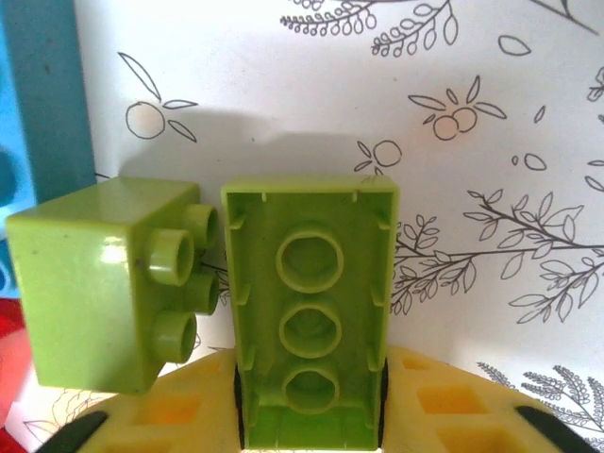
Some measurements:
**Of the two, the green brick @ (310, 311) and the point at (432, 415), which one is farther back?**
The green brick @ (310, 311)

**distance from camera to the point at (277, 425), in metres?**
0.089 m

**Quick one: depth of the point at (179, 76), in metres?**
0.075 m

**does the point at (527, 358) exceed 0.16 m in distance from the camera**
No

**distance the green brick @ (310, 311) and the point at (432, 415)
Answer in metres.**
0.032 m

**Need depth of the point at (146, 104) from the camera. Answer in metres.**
0.078 m

